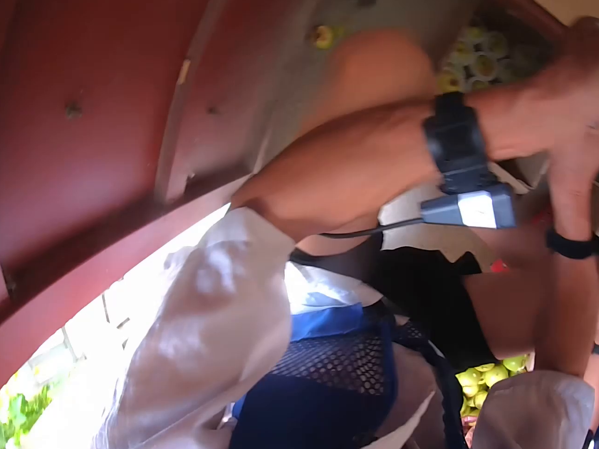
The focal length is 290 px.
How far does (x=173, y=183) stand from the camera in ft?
1.259

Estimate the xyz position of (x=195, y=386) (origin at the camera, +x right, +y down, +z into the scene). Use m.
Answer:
(-0.066, 0.097, 0.145)

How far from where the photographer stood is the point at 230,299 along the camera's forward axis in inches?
6.96

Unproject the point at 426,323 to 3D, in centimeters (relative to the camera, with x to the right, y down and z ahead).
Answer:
(26.5, 21.0, 53.4)

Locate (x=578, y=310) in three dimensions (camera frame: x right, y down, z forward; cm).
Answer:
(28.8, 8.6, 17.7)

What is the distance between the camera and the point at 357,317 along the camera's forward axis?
10.79 inches

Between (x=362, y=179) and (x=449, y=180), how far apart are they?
0.195 ft

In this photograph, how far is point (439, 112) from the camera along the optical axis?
5.74 inches

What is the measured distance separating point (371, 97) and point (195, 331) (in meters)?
0.211

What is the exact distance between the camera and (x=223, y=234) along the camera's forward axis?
21.0 cm

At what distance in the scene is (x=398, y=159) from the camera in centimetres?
17.3

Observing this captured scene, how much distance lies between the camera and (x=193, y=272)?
197mm

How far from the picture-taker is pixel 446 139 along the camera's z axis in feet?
0.478

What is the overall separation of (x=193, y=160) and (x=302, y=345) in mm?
319

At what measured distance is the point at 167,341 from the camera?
0.506 ft
